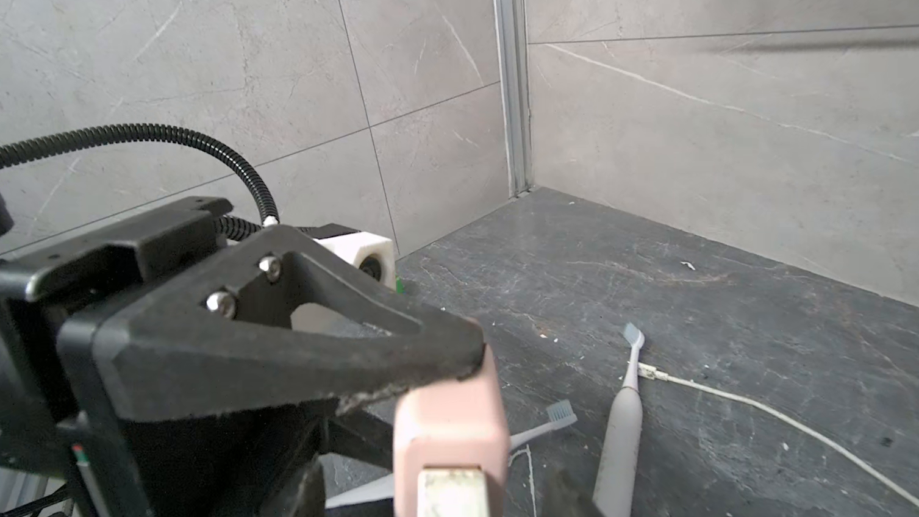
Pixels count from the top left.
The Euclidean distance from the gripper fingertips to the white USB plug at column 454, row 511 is 0.5 in.
